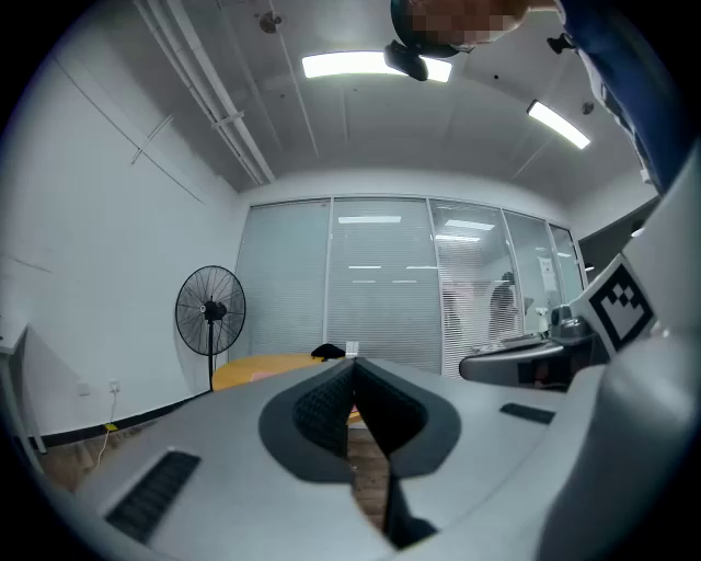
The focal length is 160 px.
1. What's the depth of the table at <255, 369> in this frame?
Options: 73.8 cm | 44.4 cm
73.8 cm
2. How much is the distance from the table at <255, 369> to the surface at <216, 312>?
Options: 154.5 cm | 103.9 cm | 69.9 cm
69.9 cm
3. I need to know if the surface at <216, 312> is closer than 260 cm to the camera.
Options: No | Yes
Yes
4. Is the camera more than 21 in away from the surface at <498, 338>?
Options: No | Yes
Yes
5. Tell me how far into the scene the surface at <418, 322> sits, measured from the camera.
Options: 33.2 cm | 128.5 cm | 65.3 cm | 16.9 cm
128.5 cm
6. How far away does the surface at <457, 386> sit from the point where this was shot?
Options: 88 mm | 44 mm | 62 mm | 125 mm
62 mm
